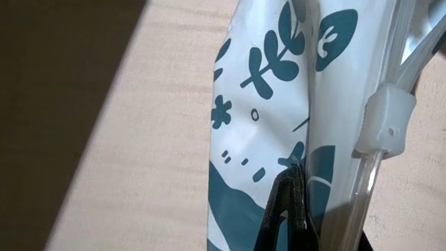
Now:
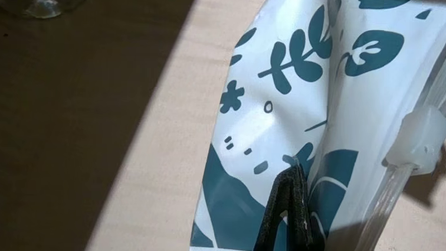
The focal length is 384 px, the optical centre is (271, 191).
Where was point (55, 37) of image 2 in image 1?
[18, 8]
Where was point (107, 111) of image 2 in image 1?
[73, 83]
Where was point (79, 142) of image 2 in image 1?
[45, 117]
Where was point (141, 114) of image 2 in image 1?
[109, 86]
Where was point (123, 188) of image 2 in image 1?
[91, 163]
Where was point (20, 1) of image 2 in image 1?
out of view
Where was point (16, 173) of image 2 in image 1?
out of view
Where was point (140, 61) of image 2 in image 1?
[107, 30]
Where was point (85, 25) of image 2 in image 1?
out of view
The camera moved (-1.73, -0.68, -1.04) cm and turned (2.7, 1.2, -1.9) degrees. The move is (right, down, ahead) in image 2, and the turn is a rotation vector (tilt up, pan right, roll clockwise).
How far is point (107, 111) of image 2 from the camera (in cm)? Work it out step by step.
Same point in image 1: (73, 83)
Lens distortion: small
Corrected for the turn = (73, 83) rotated by (-2.7, -1.2, 1.9) degrees = (69, 95)
Disparity in x = 69 - 107 = -38 px
Pixels from centre = 69 - 271 = -202 px
Depth = (focal length × move right - pixels from centre × move ahead) / disparity = (384 × (-1.73) - (-202) × (-1.04)) / (-38) = (-664.32 - 210.08) / (-38) = -874.4 / (-38) = 23.0 cm
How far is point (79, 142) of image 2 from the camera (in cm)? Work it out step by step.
Same point in image 1: (45, 117)
Lens distortion: small
Corrected for the turn = (45, 117) rotated by (-2.7, -1.2, 1.9) degrees = (38, 127)
Disparity in x = 38 - 79 = -41 px
Pixels from centre = 38 - 271 = -233 px
Depth = (focal length × move right - pixels from centre × move ahead) / disparity = (384 × (-1.73) - (-233) × (-1.04)) / (-41) = (-664.32 - 242.32) / (-41) = -906.64 / (-41) = 22.1 cm
